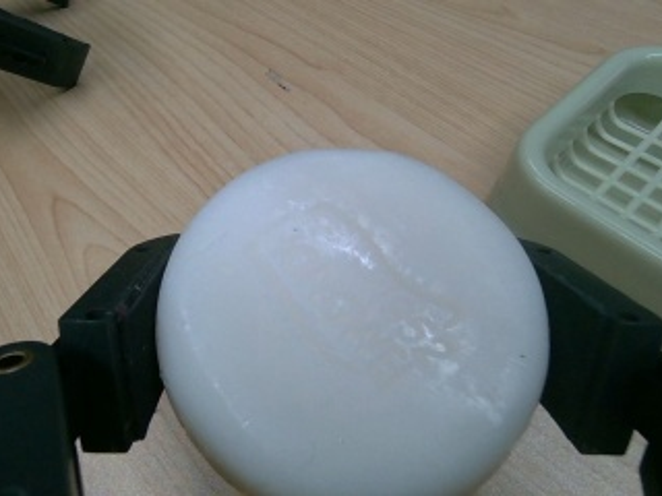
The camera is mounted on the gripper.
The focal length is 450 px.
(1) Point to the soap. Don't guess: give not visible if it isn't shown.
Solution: (354,315)
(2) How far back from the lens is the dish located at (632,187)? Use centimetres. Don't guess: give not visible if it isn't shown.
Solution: roughly 14.8 cm
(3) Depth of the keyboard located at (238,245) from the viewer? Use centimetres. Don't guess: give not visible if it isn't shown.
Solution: not visible
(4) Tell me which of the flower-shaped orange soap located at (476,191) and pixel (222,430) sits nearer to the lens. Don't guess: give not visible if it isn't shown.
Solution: not visible
